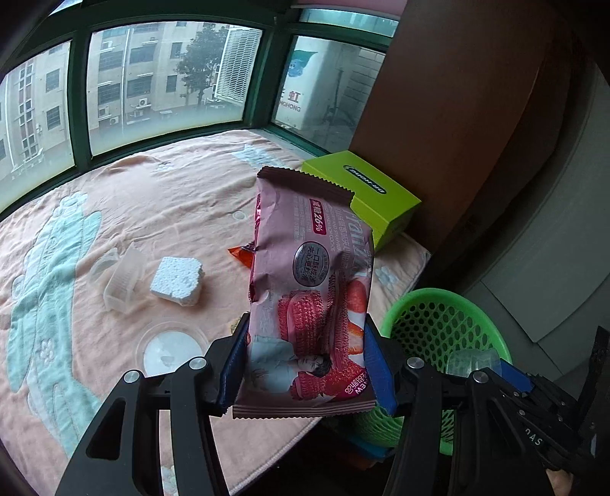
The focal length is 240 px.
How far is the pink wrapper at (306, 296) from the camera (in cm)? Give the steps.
Actual size ≈ 5.7 cm
Opposite edges: (249, 291), (367, 303)
Size in pixels = sqrt((367 - 249)^2 + (303 - 291)^2) = 119 px
Distance = focal length * actual size / size in pixels = 240 * 5.7 / 119 = 11.5 cm
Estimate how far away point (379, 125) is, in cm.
42.5
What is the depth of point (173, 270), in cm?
26.8
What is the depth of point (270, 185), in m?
0.111
